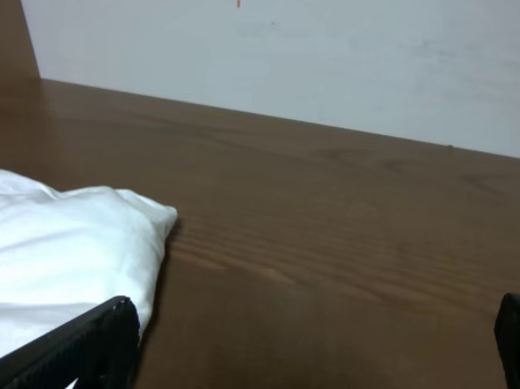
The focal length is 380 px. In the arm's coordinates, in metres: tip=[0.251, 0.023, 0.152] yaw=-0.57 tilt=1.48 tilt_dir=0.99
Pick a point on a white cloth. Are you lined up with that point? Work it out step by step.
White cloth: at (46, 251)
Where the gripper would land, going straight down: below the picture
Gap right in the picture ~ -0.163 m
Gap up in the picture ~ 0.124 m
Picture right, in the arm's axes = (cos(yaw), sin(yaw)) = (cos(-0.57), sin(-0.57)) = (0.842, -0.540)
Picture up, in the arm's axes = (-sin(yaw), cos(yaw)) = (0.540, 0.842)
Move = gap right * picture right + gap up * picture up = -0.163 * (0.842, -0.540) + 0.124 * (0.540, 0.842) = (-0.070, 0.192) m
New position = tip + move = (0.251, 0.023) + (-0.070, 0.192) = (0.181, 0.215) m
Distance to move = sqrt((-0.070)**2 + 0.192**2) = 0.204 m
Lined up (within 0.02 m)? 0.204 >= 0.02, so no
